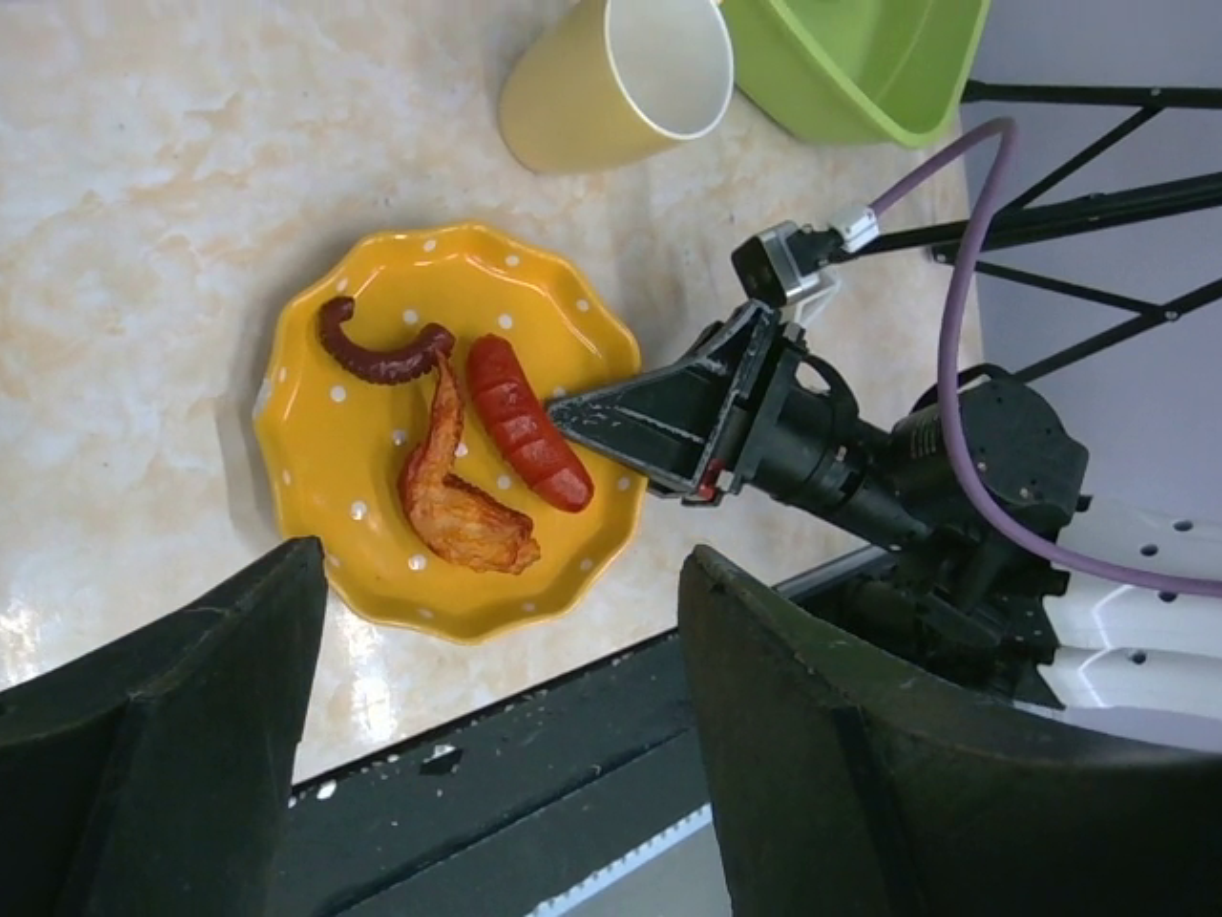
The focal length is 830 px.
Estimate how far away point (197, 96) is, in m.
0.357
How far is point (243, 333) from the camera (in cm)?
36.9
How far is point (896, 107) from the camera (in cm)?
57.4
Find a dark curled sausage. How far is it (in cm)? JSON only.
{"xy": [388, 367], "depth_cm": 36.9}
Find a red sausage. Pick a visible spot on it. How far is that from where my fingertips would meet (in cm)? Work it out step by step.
Where the fingertips would meet: at (494, 566), depth ≈ 14.9 cm
Red sausage: at (533, 447), depth ≈ 38.2 cm
Forward = object depth - fingertip depth = 38.2 - 14.9 = 23.3 cm
Right of the fingertips ≈ 1.8 cm
Down from the fingertips ≈ -2.4 cm
Distance = √(forward² + right² + down²) = √(23.3² + 1.8² + (-2.4)²) = 23.5 cm
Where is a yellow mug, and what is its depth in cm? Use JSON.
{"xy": [619, 90], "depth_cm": 35.7}
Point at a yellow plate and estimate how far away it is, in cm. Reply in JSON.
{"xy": [449, 276], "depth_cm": 40.0}
